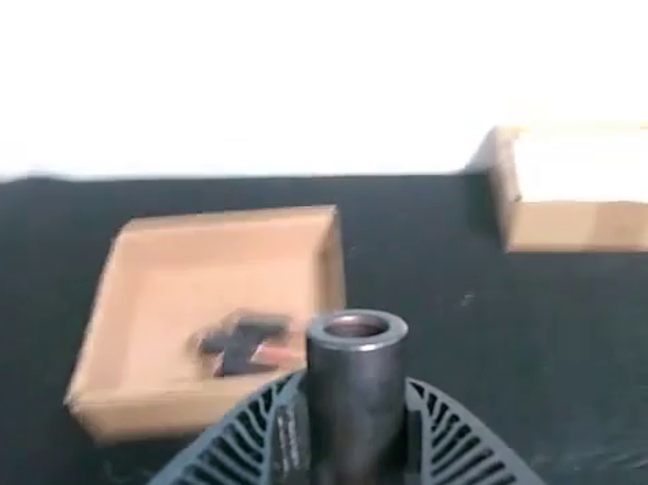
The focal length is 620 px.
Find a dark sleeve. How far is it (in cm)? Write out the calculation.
Position in the image: (354, 405)
Opposite edges: (307, 414), (406, 415)
Span in pixels = sqrt((406 - 307)^2 + (415 - 414)^2) = 99 px
Actual span ≈ 1.9 cm
Depth = focal length * actual span / span in pixels = 620 * 1.9 / 99 = 11.9 cm
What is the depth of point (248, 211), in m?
0.542
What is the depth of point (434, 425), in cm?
11.4
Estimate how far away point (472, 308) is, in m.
0.456
